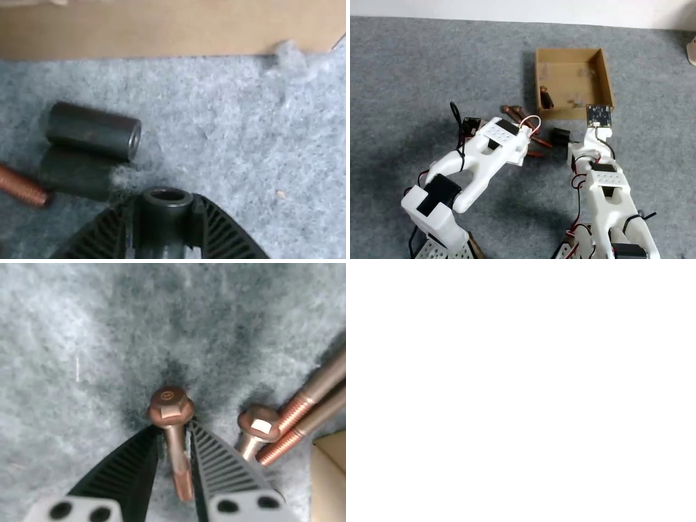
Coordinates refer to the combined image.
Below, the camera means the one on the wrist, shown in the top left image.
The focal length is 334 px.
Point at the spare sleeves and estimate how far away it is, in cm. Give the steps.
Pixel: (93, 130)
Edges: (48, 120), (138, 142)
Size in the image = sqrt((138 - 48)^2 + (142 - 120)^2) = 93 px
True size: about 3.5 cm
Depth = focal length * true size / size in the image = 334 * 3.5 / 93 = 12.6 cm
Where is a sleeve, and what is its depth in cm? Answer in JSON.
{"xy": [161, 249], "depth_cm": 11.1}
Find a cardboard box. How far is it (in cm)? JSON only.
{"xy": [160, 23], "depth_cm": 12.1}
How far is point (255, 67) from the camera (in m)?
0.15
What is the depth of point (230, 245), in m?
0.10
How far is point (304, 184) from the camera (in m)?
0.14
